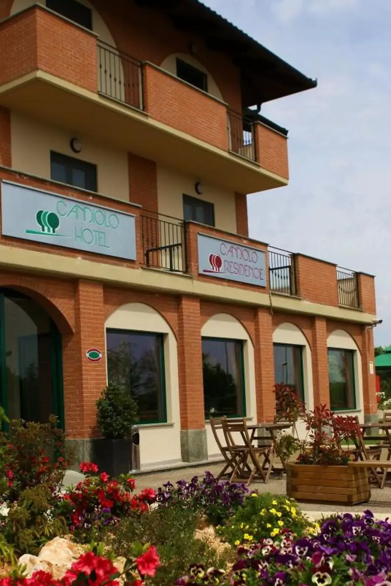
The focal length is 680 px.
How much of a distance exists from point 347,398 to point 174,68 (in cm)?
1076

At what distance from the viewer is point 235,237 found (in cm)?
1572

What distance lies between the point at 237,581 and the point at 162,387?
9.99 meters

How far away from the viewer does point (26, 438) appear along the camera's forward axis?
5523 mm

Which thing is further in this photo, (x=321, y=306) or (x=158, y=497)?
(x=321, y=306)

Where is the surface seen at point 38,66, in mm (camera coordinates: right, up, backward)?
(-2469, 3505, -11005)

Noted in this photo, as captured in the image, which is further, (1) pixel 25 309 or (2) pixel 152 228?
(2) pixel 152 228

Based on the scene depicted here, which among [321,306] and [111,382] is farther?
[321,306]

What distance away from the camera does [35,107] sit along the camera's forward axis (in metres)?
12.0

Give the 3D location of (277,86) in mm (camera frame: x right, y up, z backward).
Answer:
(2215, 5548, -19243)

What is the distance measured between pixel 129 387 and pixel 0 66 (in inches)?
233

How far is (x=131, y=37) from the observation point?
49.6 ft

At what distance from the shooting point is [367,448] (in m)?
10.7

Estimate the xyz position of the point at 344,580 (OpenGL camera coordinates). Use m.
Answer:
(0.76, -1.46, -3.34)

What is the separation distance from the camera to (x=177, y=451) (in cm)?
1357

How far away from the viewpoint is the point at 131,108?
512 inches

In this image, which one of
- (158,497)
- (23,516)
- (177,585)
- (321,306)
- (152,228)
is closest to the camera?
(177,585)

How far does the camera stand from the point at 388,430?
41.9ft

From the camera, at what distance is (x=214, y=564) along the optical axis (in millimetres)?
4180

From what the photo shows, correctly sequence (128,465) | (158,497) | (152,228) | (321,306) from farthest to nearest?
(321,306)
(152,228)
(128,465)
(158,497)

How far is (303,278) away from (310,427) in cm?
964

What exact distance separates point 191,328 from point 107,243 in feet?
9.61

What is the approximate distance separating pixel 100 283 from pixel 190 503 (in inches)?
255
